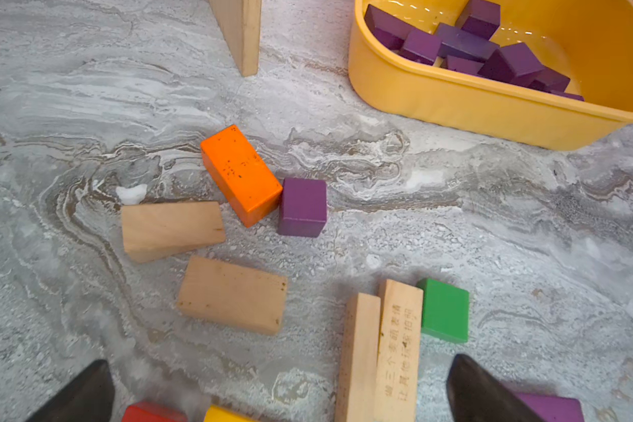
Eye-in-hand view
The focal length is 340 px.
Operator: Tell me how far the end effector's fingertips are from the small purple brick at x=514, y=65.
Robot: about 292 millimetres
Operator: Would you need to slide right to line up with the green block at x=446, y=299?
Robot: yes
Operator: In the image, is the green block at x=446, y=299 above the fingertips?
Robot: yes
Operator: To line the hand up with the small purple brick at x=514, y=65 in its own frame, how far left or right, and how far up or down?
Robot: 187 millimetres right and 41 millimetres up
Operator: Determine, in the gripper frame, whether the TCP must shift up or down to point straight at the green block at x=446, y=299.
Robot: down
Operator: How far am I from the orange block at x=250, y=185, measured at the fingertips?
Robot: about 139 millimetres
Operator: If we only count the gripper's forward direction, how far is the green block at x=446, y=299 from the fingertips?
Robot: about 101 millimetres
